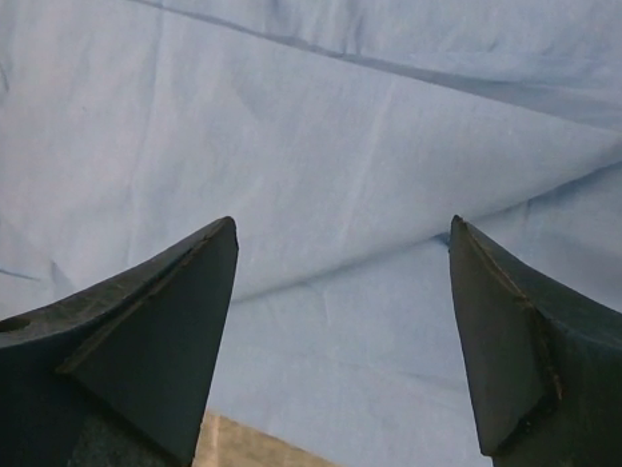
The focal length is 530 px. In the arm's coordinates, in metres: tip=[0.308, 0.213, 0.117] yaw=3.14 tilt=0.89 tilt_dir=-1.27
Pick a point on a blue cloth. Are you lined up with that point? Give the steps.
Blue cloth: at (341, 84)
Where the gripper would land if it went straight down: (419, 202)
Gap right in the picture: about -0.037 m
Gap up in the picture: about 0.053 m
Picture right, in the arm's axes = (cos(yaw), sin(yaw)) = (cos(3.14), sin(3.14)) = (-1.000, 0.002)
Picture up, in the arm's axes = (-sin(yaw), cos(yaw)) = (-0.002, -1.000)
Move = gap right * picture right + gap up * picture up = -0.037 * (-1.000, 0.002) + 0.053 * (-0.002, -1.000) = (0.037, -0.053) m
New position = tip + move = (0.308, 0.213) + (0.037, -0.053) = (0.345, 0.160) m
Length of the move = sqrt(0.037^2 + (-0.053)^2) = 0.065 m
Lined up (within 0.02 m)? 0.065 >= 0.02, so no
